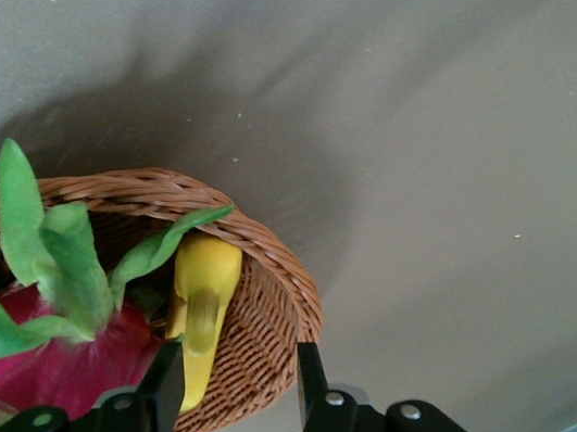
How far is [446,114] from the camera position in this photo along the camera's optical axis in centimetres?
26.1

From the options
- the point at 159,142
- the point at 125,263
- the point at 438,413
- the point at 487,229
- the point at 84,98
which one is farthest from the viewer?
the point at 487,229

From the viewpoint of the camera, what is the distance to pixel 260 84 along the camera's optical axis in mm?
229

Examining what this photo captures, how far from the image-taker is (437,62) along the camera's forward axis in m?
0.240

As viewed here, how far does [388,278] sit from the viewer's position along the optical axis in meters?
0.344

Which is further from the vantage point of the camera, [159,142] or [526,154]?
[526,154]

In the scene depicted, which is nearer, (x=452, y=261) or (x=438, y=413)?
(x=438, y=413)

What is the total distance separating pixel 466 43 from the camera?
0.236 metres

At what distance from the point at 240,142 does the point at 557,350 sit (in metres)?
0.426

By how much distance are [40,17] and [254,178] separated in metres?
0.140

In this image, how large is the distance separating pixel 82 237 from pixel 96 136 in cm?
10.3

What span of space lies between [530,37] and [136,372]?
0.931 feet

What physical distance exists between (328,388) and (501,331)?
0.358 metres

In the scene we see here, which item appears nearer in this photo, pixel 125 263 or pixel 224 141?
pixel 125 263

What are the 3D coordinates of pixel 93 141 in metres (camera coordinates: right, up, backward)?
(-0.110, 0.042, -0.231)

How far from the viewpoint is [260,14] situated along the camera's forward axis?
207 mm

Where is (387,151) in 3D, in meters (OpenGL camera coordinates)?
(0.063, 0.041, -0.270)

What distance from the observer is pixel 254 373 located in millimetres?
308

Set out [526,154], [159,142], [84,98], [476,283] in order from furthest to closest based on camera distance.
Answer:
1. [476,283]
2. [526,154]
3. [159,142]
4. [84,98]

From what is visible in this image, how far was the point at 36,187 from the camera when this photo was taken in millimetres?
149

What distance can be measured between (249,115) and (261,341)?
160 mm

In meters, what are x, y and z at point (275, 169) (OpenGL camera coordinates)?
(-0.008, 0.029, -0.264)

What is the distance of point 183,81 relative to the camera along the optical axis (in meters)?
0.220
